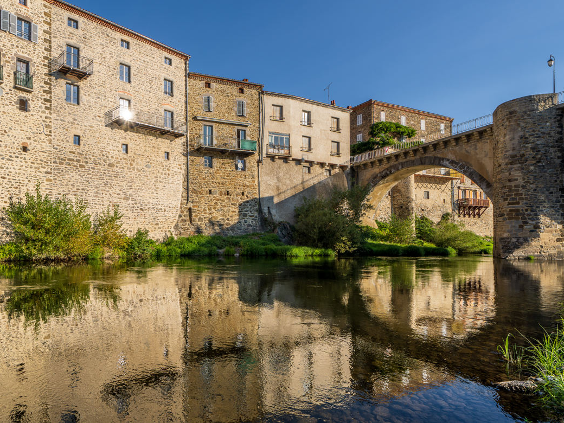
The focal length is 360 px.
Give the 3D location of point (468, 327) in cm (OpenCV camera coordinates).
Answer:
(350, 218, 699)

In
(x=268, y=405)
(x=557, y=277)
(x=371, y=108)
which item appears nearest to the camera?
(x=268, y=405)

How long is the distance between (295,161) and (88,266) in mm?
22580

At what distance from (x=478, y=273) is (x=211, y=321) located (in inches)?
553

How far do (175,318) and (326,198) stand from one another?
100 feet

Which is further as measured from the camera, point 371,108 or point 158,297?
point 371,108

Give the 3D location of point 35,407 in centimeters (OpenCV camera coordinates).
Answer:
(-248, 196, 357)

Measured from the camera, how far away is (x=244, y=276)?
14.7 metres

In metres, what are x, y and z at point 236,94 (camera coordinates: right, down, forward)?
(-4.22, -10.83, 33.61)

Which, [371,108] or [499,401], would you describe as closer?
[499,401]

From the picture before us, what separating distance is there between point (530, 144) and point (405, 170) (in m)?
12.1

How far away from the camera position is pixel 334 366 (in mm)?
4878

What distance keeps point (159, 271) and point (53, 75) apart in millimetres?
16931

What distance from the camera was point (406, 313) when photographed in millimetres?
8094

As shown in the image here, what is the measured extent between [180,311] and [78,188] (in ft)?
67.3

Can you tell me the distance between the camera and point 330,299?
9806mm

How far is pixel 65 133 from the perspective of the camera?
79.1ft

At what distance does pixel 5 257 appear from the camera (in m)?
19.7

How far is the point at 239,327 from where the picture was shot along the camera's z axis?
6.85 m

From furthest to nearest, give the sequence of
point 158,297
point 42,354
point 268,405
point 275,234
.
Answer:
1. point 275,234
2. point 158,297
3. point 42,354
4. point 268,405

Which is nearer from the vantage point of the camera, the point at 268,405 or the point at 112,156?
the point at 268,405

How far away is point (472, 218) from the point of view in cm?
5166

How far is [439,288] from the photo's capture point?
12102 mm
